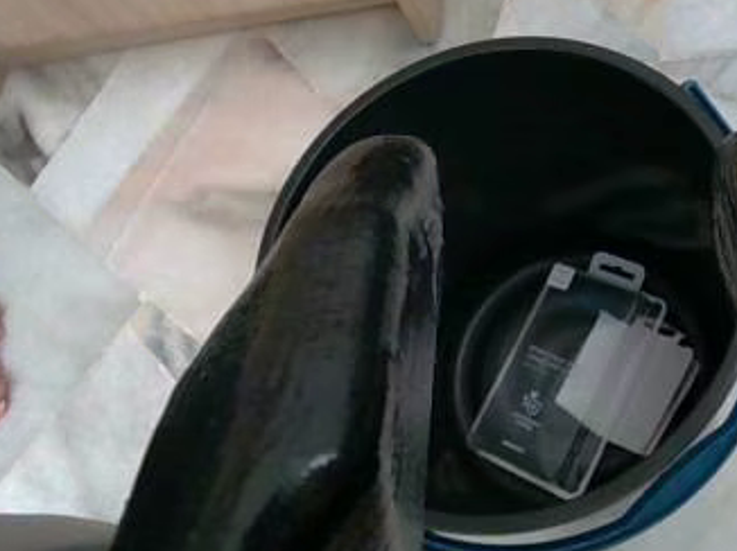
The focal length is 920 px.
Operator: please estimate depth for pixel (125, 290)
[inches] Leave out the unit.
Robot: 37.4
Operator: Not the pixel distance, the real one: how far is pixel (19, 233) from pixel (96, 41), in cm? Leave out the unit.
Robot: 22.1
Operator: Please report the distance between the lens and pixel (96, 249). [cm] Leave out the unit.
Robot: 98.3
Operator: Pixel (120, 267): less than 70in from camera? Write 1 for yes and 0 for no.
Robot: 1
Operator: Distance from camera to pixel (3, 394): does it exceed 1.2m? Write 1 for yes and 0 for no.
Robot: 0
